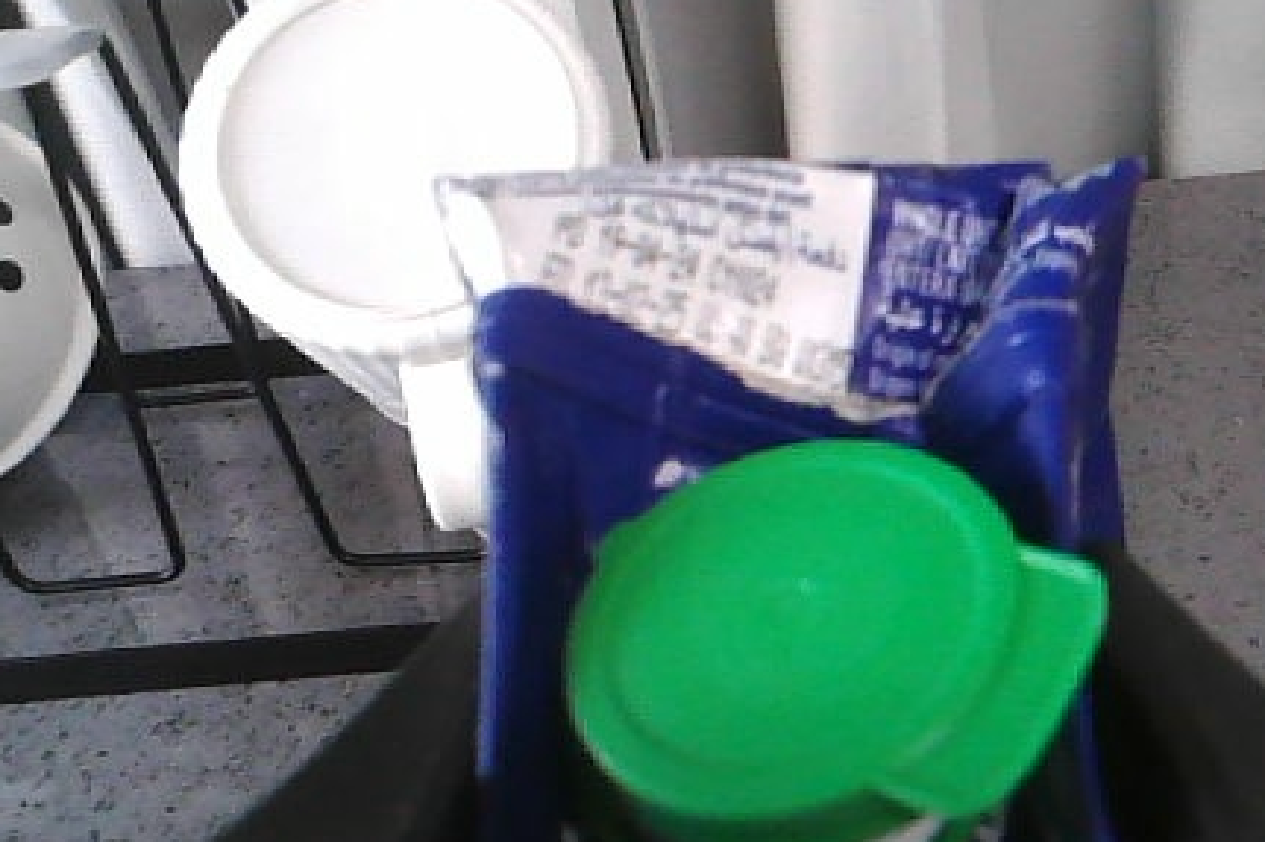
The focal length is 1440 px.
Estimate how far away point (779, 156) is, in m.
0.535
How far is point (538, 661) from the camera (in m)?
0.092
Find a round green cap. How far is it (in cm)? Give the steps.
Position in the image: (823, 643)
Edge pixels: (572, 712), (1094, 572)
Size in pixels = √((1094 − 572)² + (712 − 572)²) = 540 px
Real size ≈ 3.4 cm
Depth = focal length × real size / size in pixels = 1440 × 3.4 / 540 = 9.1 cm
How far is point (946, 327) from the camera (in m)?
0.115
